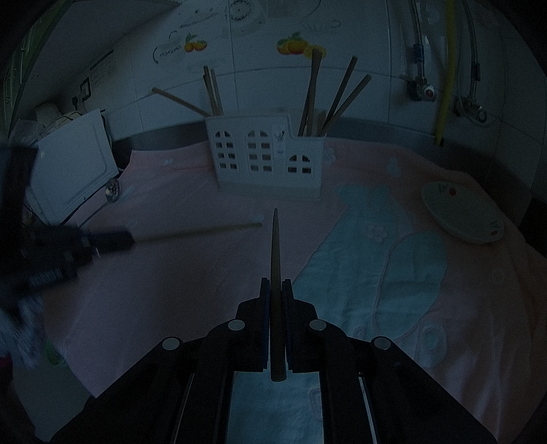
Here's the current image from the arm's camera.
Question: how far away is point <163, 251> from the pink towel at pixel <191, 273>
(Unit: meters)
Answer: 0.07

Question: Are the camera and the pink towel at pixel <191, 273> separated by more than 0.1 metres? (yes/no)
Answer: yes

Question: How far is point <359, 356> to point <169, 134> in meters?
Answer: 0.60

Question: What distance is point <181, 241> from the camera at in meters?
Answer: 0.28

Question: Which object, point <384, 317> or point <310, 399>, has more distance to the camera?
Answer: point <384, 317>

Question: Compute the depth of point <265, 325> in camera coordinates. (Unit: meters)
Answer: 0.08

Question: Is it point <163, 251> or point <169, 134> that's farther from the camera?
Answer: point <169, 134>

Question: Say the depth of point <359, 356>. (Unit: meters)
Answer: 0.07

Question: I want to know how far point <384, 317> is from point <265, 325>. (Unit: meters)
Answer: 0.16

